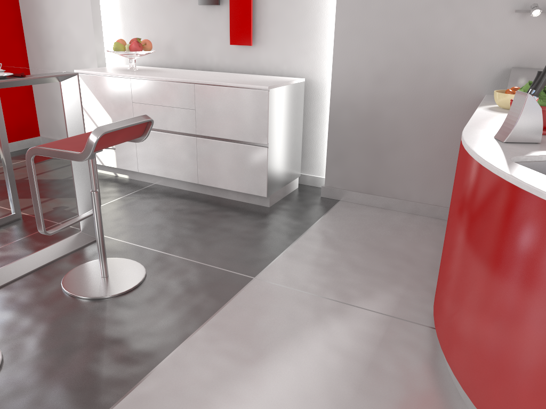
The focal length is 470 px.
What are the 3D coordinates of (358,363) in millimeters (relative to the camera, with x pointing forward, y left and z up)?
(1905, -345, -641)

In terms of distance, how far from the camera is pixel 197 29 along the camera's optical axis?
13.2ft

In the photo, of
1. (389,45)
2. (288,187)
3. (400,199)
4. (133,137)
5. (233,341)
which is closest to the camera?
(233,341)

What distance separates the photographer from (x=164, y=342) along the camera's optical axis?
200cm

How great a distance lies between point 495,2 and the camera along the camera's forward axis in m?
2.81

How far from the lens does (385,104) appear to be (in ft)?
10.8

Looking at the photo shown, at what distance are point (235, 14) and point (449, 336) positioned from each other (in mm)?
2983

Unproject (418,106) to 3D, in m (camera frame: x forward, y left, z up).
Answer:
(3.20, -0.99, 0.67)

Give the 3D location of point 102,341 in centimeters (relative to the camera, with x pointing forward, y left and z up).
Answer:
(200, 72, -58)

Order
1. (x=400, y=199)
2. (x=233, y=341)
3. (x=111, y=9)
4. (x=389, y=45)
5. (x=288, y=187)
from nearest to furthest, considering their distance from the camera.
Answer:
(x=233, y=341), (x=389, y=45), (x=400, y=199), (x=288, y=187), (x=111, y=9)

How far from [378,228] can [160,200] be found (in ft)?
5.33

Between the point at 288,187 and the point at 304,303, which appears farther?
the point at 288,187

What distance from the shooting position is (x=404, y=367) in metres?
1.89

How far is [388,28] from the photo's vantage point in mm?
3133

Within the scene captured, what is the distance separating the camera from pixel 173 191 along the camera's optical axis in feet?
12.4

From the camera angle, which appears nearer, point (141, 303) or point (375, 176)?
point (141, 303)

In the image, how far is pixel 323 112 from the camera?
3743 millimetres

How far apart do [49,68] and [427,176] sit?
374 centimetres

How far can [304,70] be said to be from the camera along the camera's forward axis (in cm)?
371

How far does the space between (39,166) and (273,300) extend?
304 centimetres

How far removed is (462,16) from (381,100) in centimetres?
71

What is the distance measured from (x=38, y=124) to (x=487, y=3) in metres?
4.37

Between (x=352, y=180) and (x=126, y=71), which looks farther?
(x=126, y=71)
